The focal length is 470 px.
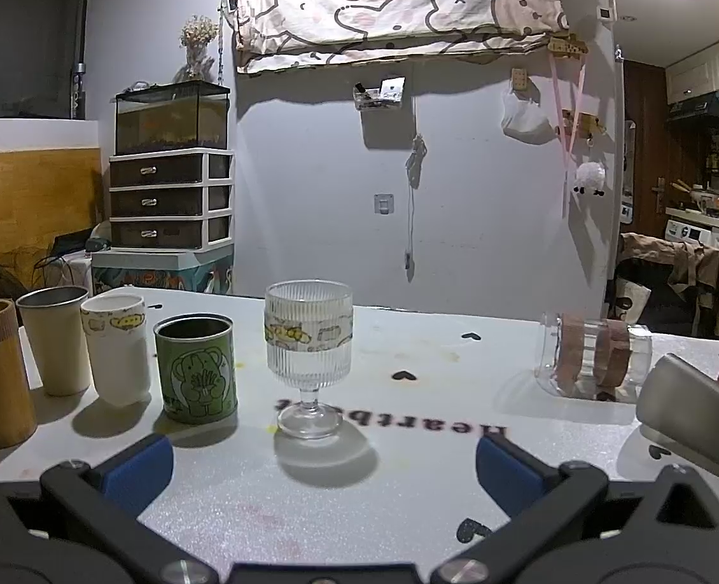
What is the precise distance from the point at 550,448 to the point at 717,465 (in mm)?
168

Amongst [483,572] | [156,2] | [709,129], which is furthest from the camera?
[709,129]

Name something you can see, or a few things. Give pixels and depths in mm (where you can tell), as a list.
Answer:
- goblet [310, 356]: 355 mm
- clear cup [597, 357]

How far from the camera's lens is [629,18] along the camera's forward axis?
6.436ft

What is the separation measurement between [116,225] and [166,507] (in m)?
1.18

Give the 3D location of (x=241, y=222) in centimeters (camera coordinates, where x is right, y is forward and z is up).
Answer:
(-35.7, 140.3, 21.5)

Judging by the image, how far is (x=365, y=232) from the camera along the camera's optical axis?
132.9 centimetres

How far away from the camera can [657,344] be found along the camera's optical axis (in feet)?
1.99

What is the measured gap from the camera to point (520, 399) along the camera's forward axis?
0.46 meters

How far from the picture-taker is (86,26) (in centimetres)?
135.1

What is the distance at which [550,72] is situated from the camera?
1096 millimetres

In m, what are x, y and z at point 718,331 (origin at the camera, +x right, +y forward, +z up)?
(1.144, 1.180, -0.102)

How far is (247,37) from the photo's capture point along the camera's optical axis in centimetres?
119.6

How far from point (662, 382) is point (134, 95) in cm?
140.5

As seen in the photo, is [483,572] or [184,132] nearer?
[483,572]

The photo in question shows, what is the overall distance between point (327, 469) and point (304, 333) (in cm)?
10.4

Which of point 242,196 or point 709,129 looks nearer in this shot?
point 242,196

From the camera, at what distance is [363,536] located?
266 mm
